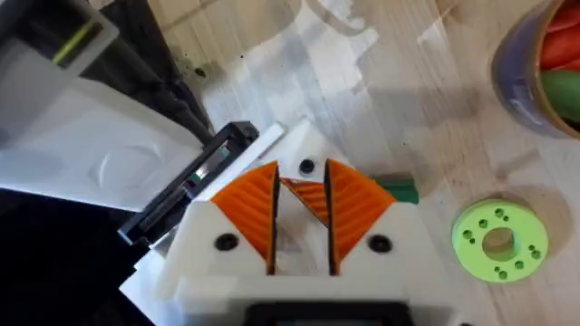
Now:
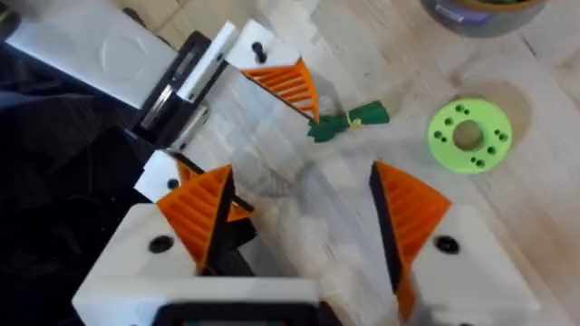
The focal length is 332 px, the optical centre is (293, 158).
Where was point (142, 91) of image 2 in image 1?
[147, 197]
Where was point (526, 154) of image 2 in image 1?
[551, 271]
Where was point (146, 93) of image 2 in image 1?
[151, 198]
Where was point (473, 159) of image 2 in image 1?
[497, 269]
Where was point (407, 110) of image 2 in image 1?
[439, 194]
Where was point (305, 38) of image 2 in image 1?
[346, 85]
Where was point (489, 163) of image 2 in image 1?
[512, 276]
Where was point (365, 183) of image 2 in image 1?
hidden
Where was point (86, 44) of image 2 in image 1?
[78, 162]
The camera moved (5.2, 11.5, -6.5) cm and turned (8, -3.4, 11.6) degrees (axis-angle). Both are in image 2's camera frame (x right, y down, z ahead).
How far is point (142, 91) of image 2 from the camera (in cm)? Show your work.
In image 1: (147, 197)
Lens distortion: small
Without the rotation = (147, 197) rotated by (-8, 3.4, -11.6) degrees = (181, 271)
Disparity in y = 271 − 91 = 180 px
Pixels from centre = 271 − 158 = 113 px
Depth = (focal length × move down − pixels from centre × move ahead) ÷ disparity = (332 × 11.5 − 113 × (-6.5)) ÷ 180 = (3818 − (-734.5)) ÷ 180 = 4552.5 ÷ 180 = 25.3 cm
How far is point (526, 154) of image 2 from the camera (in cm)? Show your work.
In image 1: (551, 271)
Lens distortion: small
Without the rotation = (551, 271) rotated by (-8, 3.4, -11.6) degrees = (623, 269)
Disparity in y = 269 − 154 = 115 px
Pixels from centre = 269 − 158 = 111 px
Depth = (focal length × move down − pixels from centre × move ahead) ÷ disparity = (332 × 11.5 − 111 × (-6.5)) ÷ 115 = (3818 − (-721.5)) ÷ 115 = 4539.5 ÷ 115 = 39.5 cm
